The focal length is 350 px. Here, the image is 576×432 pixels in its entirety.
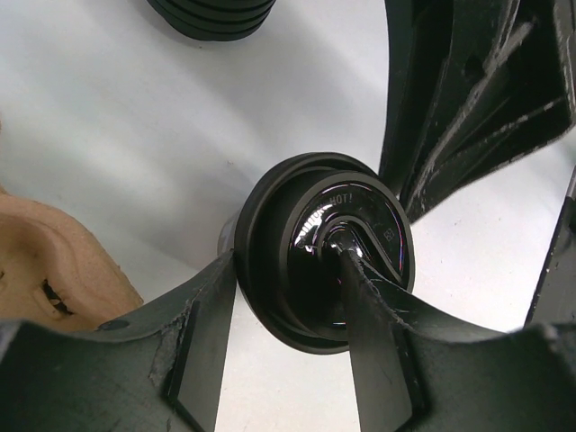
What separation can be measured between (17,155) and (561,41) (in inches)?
9.73

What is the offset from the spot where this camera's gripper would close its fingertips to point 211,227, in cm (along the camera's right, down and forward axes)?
(-5.0, -1.2, 8.1)

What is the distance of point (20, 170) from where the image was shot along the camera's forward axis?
0.189 meters

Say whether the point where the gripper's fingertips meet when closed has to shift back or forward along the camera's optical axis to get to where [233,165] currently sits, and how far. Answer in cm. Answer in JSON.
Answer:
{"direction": "forward", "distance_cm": 9.0}

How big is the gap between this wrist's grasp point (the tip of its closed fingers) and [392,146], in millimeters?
73

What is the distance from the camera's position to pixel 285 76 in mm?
261

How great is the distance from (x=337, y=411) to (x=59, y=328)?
0.638ft

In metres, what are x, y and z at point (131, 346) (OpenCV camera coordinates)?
(-0.025, 0.020, 0.054)

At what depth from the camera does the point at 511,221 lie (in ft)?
1.190

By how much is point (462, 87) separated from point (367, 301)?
83 millimetres

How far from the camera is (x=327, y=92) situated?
0.276m

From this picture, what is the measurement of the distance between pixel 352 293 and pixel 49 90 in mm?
201

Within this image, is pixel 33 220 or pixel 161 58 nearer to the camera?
pixel 33 220

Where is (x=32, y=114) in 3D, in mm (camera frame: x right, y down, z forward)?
(-143, -58, 193)

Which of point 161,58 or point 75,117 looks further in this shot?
point 161,58

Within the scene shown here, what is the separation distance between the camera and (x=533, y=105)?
13.8 centimetres

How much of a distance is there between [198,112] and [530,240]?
36.1 centimetres

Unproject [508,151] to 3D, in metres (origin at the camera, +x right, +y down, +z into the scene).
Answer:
(0.097, -0.030, 0.154)

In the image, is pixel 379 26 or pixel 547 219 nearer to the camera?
pixel 379 26

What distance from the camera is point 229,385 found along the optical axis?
0.748 ft

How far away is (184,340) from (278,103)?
0.210 m

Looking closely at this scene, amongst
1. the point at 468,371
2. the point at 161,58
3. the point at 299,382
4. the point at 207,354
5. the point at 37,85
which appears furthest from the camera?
the point at 299,382

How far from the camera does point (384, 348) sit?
0.081 meters

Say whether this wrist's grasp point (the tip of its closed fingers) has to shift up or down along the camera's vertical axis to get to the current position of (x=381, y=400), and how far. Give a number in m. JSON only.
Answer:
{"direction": "down", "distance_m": 0.026}

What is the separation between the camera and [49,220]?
139 millimetres

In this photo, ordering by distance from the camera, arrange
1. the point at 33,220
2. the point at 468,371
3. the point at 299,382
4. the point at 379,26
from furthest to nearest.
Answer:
the point at 379,26, the point at 299,382, the point at 33,220, the point at 468,371

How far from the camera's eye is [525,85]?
0.137 metres
